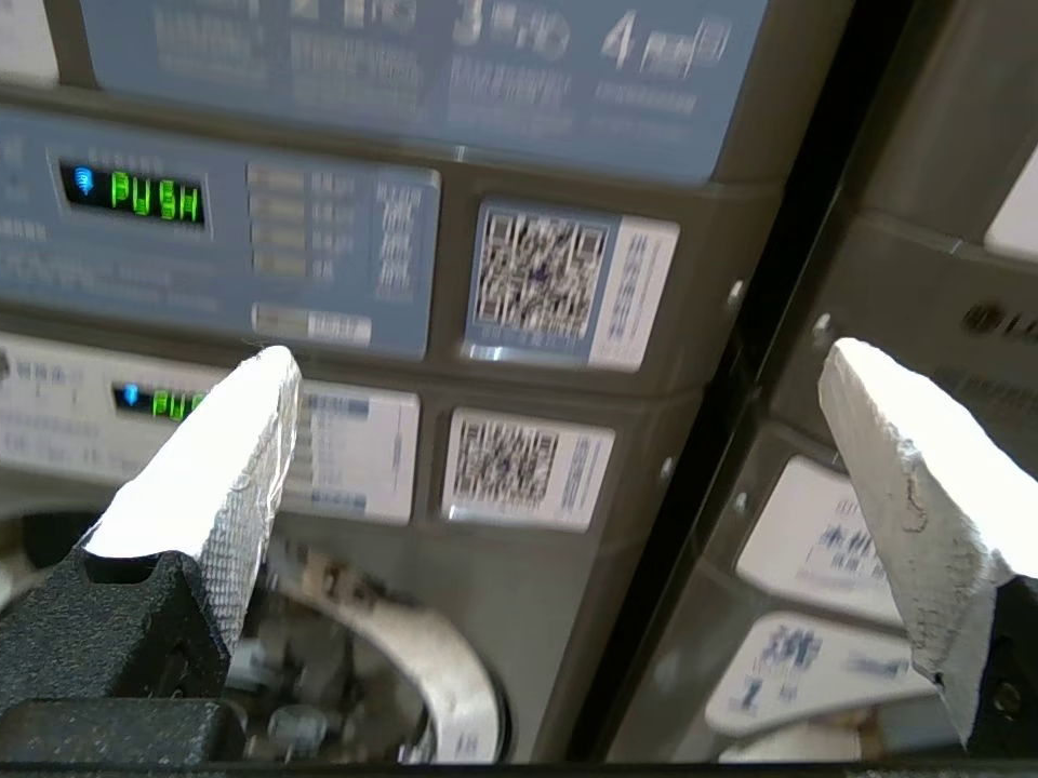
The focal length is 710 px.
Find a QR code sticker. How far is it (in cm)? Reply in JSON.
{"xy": [543, 250], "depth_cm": 35.2}
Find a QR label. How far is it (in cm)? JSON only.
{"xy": [529, 463], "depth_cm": 44.2}
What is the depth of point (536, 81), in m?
0.304
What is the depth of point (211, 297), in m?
0.373
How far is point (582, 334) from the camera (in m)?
0.383
